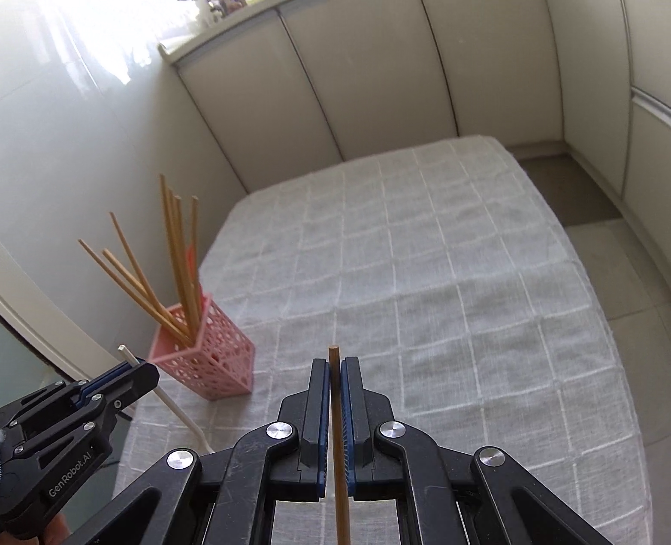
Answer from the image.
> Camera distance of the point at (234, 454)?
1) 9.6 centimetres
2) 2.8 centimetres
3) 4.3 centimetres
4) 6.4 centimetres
4
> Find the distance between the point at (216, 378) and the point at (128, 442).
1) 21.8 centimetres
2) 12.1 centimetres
1
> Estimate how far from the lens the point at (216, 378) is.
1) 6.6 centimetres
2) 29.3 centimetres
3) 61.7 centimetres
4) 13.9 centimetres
2
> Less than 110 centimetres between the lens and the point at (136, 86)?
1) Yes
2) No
1
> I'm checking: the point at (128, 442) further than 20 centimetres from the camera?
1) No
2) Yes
2
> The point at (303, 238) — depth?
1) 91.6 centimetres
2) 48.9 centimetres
2
